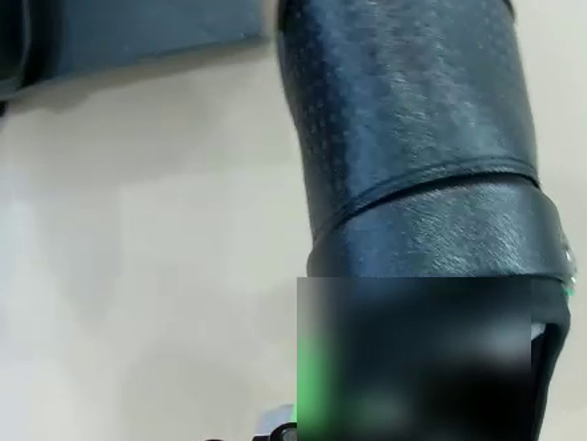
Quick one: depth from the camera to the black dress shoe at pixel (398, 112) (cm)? 10.5cm
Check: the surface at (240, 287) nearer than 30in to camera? Yes
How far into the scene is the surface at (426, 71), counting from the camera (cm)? 10.6cm
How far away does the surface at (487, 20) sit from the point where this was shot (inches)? 4.5in
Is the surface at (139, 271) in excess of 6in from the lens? Yes
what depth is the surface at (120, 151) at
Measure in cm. 32.5cm
